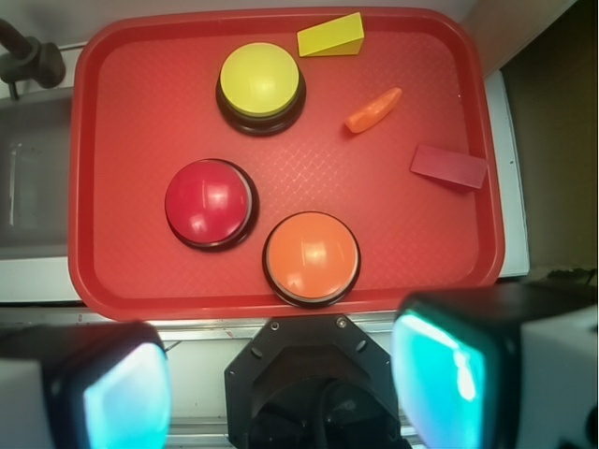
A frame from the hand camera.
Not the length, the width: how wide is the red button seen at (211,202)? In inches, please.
about 3.2 in
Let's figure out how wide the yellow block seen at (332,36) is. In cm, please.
about 3.3 cm
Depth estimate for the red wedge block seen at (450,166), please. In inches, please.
about 11.3 in
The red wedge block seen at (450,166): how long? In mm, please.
about 66 mm
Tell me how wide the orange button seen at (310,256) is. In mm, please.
about 79 mm
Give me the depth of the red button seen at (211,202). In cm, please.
about 26.0 cm
